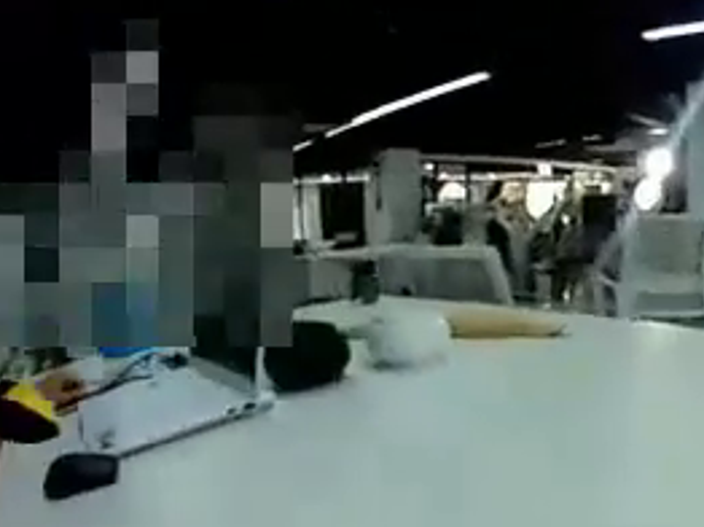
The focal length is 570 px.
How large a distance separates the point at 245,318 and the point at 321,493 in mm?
354

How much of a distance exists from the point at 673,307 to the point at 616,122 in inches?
118.21

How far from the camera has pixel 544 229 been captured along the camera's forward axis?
480.4 centimetres

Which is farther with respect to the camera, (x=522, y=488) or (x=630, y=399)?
(x=630, y=399)

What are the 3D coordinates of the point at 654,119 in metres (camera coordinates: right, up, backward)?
(2.624, 1.463, -4.634)

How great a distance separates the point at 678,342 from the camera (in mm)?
832

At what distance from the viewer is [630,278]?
93.28 inches

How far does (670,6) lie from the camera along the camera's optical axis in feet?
10.882

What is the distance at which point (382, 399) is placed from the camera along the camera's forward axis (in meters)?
0.734

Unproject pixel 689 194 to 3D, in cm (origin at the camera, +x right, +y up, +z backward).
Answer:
(280.7, 71.8, -427.7)

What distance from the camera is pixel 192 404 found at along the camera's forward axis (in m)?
0.787

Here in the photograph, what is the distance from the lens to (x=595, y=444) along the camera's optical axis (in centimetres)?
48.4

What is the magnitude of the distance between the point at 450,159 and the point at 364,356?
184.42 inches

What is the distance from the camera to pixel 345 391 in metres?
0.792

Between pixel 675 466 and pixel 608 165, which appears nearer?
pixel 675 466

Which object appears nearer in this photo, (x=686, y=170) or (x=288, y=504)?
(x=288, y=504)

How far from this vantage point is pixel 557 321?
1.109 m

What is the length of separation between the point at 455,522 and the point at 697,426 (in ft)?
0.968

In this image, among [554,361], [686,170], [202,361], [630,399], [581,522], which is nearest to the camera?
[581,522]

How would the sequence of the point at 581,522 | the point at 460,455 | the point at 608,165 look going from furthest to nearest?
the point at 608,165, the point at 460,455, the point at 581,522

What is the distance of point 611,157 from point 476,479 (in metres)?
5.062

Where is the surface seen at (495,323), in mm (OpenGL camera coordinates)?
(284, -119, -1094)

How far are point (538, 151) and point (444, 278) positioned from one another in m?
3.904
